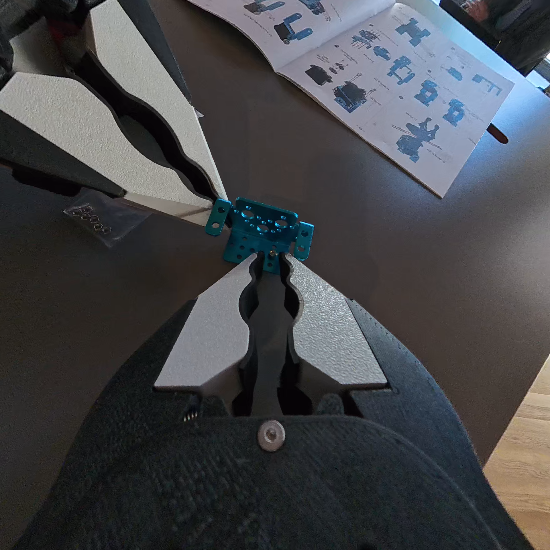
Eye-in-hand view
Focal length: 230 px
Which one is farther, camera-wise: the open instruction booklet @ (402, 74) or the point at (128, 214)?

The open instruction booklet @ (402, 74), I'd say.

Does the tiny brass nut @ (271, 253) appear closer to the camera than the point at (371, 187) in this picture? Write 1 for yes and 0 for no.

1

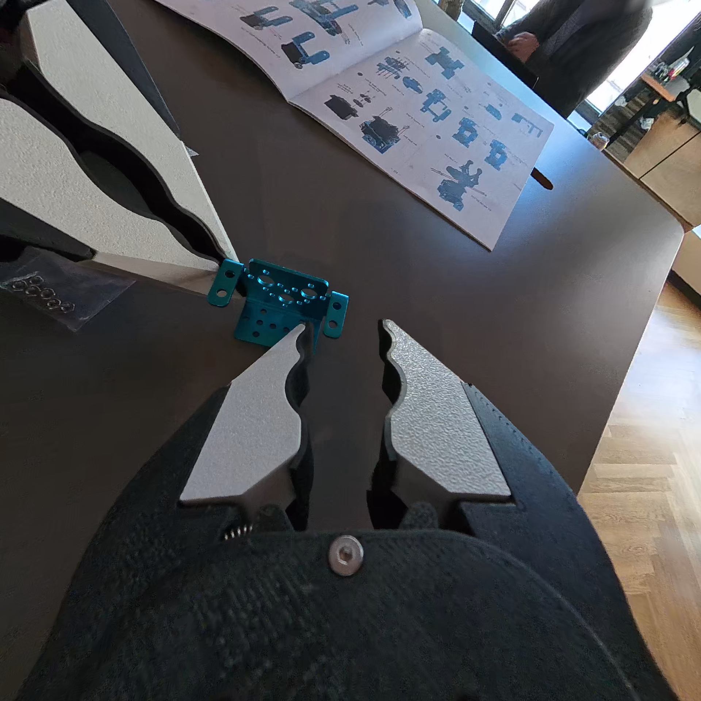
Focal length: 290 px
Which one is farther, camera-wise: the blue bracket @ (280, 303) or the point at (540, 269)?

The point at (540, 269), I'd say.

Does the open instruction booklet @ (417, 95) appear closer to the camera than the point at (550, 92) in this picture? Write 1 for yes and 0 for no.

1

